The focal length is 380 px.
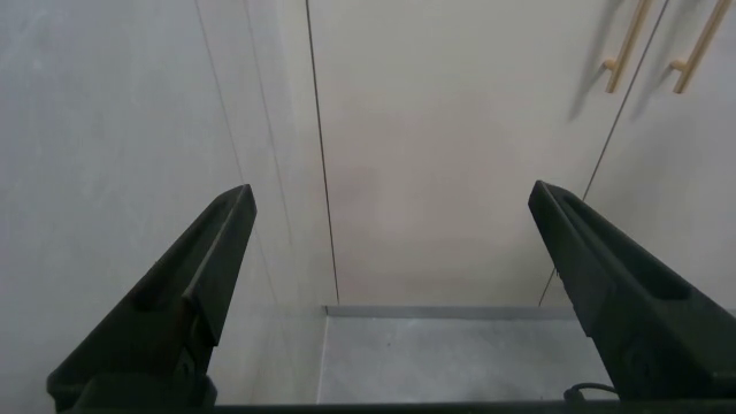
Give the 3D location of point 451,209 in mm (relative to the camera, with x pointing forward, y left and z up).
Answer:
(563, -126, 1)

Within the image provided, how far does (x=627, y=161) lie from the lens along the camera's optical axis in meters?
0.494

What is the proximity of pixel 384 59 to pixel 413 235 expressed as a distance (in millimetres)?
285

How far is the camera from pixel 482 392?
0.736 metres

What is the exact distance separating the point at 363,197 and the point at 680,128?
1.376ft

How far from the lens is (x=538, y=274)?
2.099ft

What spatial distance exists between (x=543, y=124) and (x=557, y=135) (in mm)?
25

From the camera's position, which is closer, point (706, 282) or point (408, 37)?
point (408, 37)

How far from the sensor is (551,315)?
86.1cm

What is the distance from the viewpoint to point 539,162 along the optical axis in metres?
0.498

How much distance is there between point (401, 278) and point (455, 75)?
0.384 m

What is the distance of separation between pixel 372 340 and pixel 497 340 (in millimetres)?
278

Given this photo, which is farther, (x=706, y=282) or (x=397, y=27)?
(x=706, y=282)

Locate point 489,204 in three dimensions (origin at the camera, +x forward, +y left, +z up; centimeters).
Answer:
(54.9, -17.9, 0.9)

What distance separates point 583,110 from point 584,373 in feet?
1.939

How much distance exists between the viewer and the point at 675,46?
1.325ft

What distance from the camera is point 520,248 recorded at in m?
0.602

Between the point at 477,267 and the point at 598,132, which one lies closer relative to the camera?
the point at 598,132

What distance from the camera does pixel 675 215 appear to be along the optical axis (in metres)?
0.551

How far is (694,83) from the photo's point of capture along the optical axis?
431 millimetres

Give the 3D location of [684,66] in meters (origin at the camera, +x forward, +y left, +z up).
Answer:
(0.414, -0.355, 0.161)
